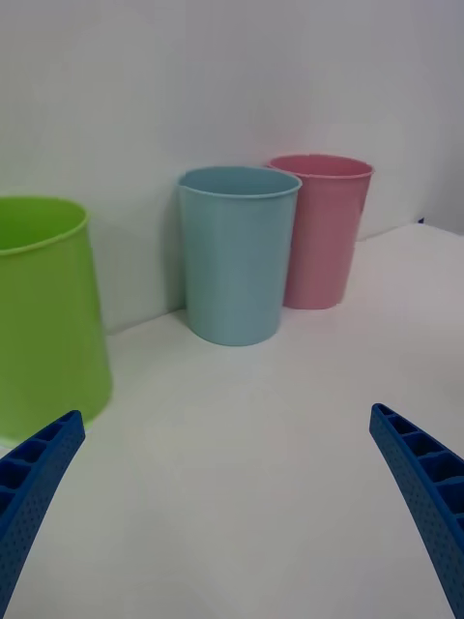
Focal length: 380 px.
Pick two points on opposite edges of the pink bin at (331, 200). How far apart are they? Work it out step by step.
Real size: about 25.6 cm
Edges: (320, 155), (336, 303)
Size in the image = sqrt((336 - 320)^2 + (303 - 155)^2) = 149 px
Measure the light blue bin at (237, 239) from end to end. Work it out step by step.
Real size: about 26.2 cm
Edges: (240, 167), (240, 344)
Size in the image = 344 - 167 = 177 px
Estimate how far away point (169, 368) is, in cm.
52.5
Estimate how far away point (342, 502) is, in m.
0.36
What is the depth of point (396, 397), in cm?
48.2
